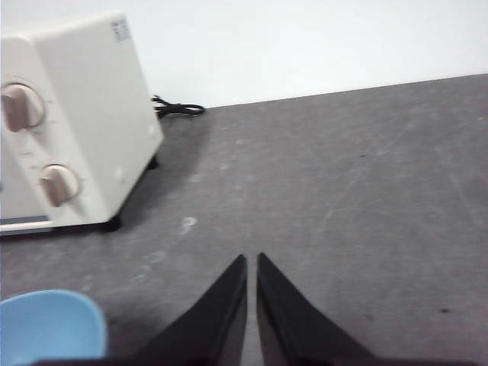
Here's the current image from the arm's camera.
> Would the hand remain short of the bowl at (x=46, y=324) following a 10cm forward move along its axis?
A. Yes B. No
B
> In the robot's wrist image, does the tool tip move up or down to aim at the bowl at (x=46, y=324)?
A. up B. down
B
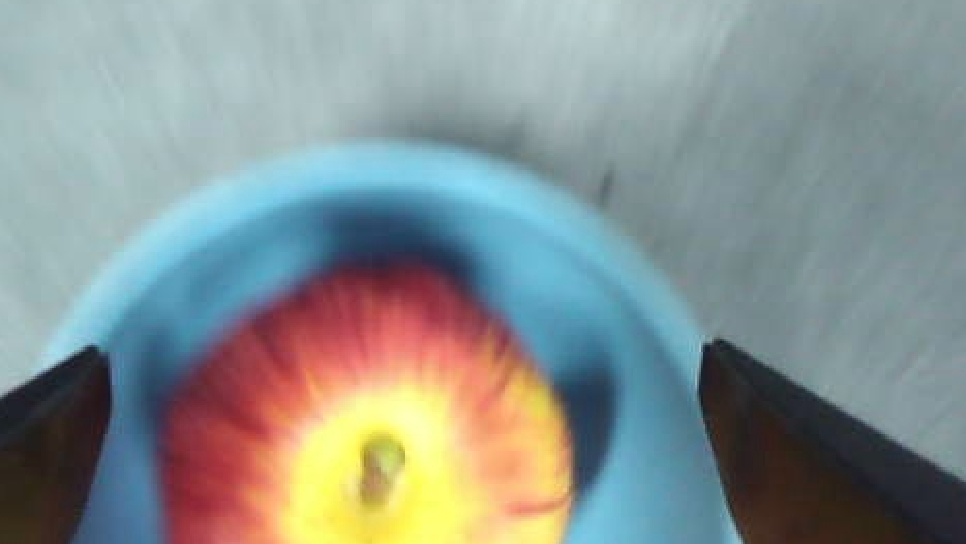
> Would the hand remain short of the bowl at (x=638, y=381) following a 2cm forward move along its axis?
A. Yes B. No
A
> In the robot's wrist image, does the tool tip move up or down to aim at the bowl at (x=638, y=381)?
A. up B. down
B
